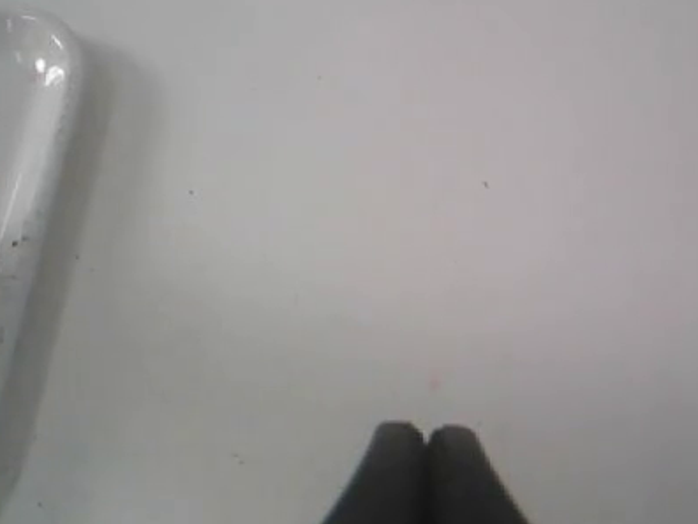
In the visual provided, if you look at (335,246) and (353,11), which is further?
(353,11)

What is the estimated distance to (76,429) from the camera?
256mm

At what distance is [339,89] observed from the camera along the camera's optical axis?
1.076ft

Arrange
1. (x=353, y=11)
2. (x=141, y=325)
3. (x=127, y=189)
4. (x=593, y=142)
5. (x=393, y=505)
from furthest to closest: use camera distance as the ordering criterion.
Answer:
(x=353, y=11), (x=593, y=142), (x=127, y=189), (x=141, y=325), (x=393, y=505)

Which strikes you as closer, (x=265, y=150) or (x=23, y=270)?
(x=23, y=270)

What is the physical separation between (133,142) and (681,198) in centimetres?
19.9

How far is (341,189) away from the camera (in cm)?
30.6

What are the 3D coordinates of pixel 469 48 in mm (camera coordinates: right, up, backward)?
(48, 85, -345)

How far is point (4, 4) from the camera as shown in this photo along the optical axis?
0.324 m

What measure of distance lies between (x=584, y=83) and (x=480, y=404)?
14.6 centimetres

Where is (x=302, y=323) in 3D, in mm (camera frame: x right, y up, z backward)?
(-15, -20, -279)

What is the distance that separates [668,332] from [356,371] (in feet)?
0.355

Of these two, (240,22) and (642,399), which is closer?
(642,399)

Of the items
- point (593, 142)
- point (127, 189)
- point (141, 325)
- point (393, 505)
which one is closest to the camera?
point (393, 505)

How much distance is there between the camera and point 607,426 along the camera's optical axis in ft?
0.885

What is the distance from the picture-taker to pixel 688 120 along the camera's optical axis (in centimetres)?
33.7

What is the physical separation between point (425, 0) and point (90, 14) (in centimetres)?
12.9

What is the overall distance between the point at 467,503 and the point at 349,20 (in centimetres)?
28.1

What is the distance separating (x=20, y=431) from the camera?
0.255 m

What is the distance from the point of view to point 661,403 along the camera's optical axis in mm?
275

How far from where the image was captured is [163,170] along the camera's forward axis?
0.303m

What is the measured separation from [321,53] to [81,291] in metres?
0.128

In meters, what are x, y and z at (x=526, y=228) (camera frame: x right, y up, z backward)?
(0.063, 0.012, -0.304)
